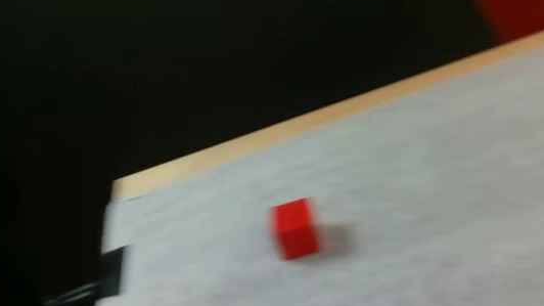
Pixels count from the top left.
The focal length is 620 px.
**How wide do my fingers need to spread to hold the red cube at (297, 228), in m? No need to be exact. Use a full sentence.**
The red cube at (297, 228) is approximately 0.04 m in width.

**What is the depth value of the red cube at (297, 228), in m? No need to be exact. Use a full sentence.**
The z-distance from the camera to the red cube at (297, 228) is 0.58 m.

